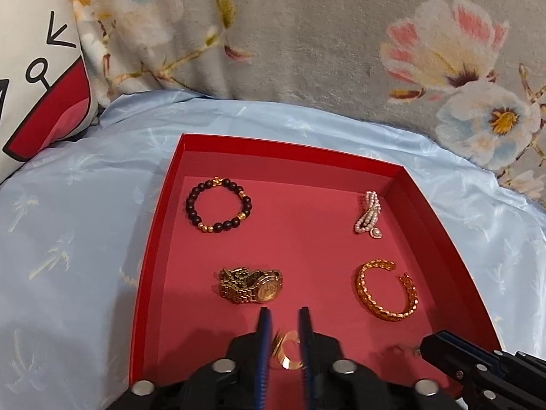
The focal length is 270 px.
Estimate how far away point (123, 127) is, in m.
0.264
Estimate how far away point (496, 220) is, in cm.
33.4
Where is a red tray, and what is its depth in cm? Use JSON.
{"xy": [307, 193], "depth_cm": 27.4}
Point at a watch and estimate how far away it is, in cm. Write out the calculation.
Position in the image: (241, 285)
Edge pixels: (219, 285), (281, 285)
Size in pixels = 281 − 219 = 62 px
Actual size ≈ 4.3 cm
Distance from the camera = focal length × actual size ÷ size in pixels = 270 × 4.3 ÷ 62 = 18.7 cm
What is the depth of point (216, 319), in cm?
16.8
